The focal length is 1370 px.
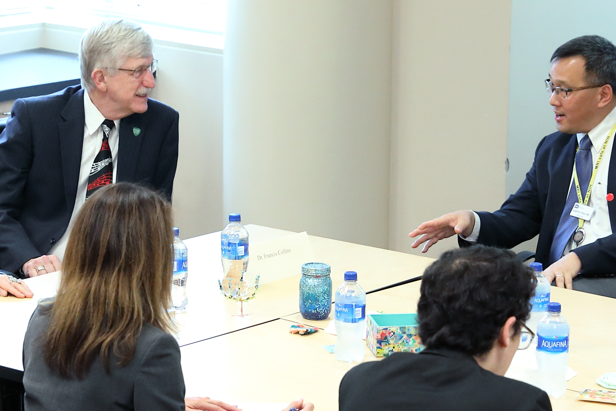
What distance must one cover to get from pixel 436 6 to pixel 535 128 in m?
0.63

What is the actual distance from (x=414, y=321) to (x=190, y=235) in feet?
11.0

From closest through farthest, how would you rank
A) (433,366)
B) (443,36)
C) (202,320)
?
(433,366) < (202,320) < (443,36)

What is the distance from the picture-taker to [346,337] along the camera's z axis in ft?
11.0

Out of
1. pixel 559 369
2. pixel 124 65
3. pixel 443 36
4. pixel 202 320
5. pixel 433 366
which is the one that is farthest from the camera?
pixel 443 36

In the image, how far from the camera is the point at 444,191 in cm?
567

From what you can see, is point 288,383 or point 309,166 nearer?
point 288,383

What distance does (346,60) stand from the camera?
5625mm

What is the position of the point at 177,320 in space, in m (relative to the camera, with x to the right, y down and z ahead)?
(-0.35, 0.31, 3.68)

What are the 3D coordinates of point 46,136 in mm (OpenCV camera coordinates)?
(-900, -236, 4698)

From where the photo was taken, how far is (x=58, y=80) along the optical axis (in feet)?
20.8

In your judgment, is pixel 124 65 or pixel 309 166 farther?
pixel 309 166

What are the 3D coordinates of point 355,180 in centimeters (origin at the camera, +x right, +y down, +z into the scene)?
(20, -10, 577)

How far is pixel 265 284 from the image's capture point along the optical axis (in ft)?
13.2

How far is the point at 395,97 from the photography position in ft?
19.0

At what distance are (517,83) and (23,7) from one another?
9.82 ft

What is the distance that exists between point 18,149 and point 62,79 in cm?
175

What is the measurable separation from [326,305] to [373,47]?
221 centimetres

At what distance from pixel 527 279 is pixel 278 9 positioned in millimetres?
3226

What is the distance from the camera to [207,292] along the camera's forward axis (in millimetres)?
3964

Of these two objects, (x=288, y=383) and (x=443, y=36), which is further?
(x=443, y=36)

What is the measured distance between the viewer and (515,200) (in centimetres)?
467

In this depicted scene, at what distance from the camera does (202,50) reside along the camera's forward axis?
6.29 m
